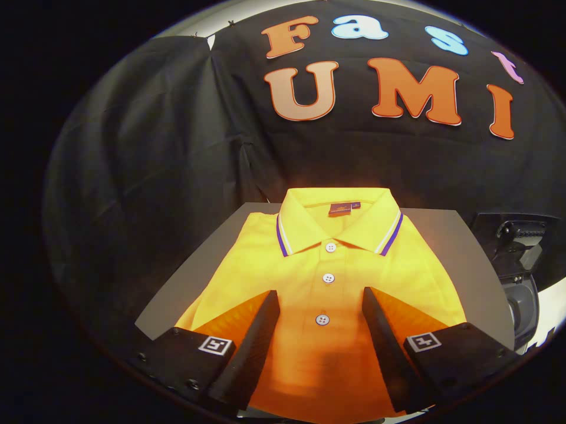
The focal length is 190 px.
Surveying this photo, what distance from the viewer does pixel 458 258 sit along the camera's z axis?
0.549 feet

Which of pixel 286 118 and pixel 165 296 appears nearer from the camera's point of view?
pixel 165 296

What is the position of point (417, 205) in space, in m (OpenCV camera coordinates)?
(0.617, -0.044, 0.744)

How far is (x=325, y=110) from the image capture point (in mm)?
710

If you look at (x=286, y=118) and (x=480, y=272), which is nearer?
(x=480, y=272)

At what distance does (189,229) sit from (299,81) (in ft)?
2.985

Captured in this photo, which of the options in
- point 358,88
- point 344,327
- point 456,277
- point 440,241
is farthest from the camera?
point 358,88

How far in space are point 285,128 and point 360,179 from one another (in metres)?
0.457

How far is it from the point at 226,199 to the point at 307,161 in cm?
46.6

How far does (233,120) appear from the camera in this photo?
2.970 feet

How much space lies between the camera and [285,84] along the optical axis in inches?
27.76

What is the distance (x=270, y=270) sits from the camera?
0.621 ft

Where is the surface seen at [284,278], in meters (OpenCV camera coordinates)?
(-0.001, 0.073, 0.175)

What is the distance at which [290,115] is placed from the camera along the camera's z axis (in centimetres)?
79.8

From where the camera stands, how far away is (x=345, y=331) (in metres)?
0.113

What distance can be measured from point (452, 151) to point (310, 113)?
2.100 ft

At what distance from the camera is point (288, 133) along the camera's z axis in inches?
33.95

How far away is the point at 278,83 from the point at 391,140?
0.597m

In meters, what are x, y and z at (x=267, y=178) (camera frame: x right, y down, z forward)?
(-0.092, -0.216, 1.067)

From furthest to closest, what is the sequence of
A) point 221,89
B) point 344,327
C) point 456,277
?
point 221,89
point 456,277
point 344,327

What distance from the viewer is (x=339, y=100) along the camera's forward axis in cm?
65.0

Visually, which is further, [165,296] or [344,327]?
[165,296]

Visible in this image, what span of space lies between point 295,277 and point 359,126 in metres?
0.758
